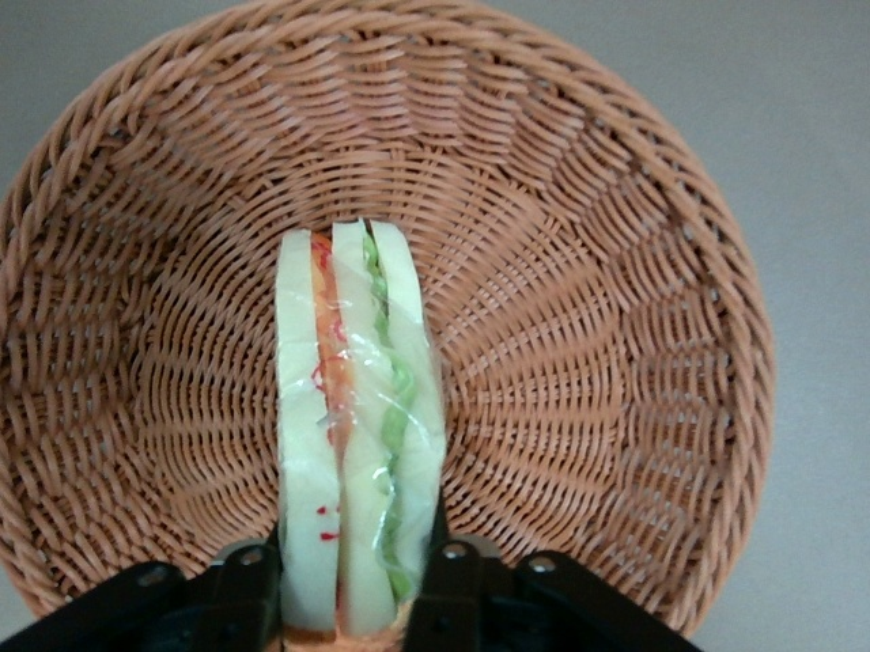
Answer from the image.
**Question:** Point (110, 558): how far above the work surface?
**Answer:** Roughly 39 millimeters.

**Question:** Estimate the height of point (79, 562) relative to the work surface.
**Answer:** Roughly 47 millimeters.

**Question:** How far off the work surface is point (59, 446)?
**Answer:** Roughly 40 millimeters.

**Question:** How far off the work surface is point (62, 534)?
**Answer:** Roughly 47 millimeters.

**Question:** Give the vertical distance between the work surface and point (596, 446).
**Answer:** Roughly 16 millimeters.

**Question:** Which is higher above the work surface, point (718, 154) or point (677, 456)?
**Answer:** Point (677, 456).

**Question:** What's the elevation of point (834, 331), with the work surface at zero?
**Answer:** Roughly 0 millimeters.

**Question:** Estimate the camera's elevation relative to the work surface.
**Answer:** Roughly 239 millimeters.

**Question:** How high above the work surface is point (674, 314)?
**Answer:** Roughly 35 millimeters.

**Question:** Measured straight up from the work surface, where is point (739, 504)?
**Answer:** Roughly 52 millimeters.

